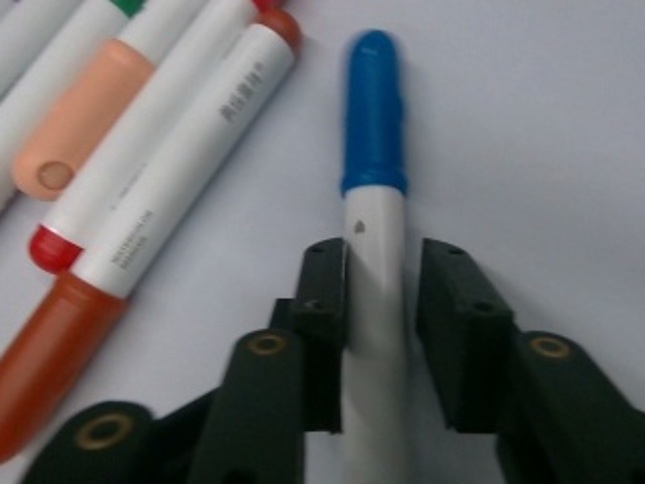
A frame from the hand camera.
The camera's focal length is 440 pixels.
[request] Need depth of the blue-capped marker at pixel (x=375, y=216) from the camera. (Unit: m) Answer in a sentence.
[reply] From where the picture was taken, the blue-capped marker at pixel (x=375, y=216) is about 0.094 metres away.
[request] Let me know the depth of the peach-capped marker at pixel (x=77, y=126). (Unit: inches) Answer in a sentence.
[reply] The peach-capped marker at pixel (x=77, y=126) has a depth from the camera of 4.7 inches.
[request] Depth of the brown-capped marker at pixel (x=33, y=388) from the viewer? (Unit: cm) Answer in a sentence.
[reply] Seen from the camera, the brown-capped marker at pixel (x=33, y=388) lies at a depth of 10.5 centimetres.
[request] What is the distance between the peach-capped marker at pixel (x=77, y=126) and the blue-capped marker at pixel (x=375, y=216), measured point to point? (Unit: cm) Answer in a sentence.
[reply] The peach-capped marker at pixel (x=77, y=126) and the blue-capped marker at pixel (x=375, y=216) sit about 8.4 centimetres from each other.
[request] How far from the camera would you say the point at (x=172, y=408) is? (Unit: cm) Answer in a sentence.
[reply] The camera is separated from the point at (x=172, y=408) by 11.3 centimetres.
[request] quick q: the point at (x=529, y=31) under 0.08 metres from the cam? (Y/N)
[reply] N.
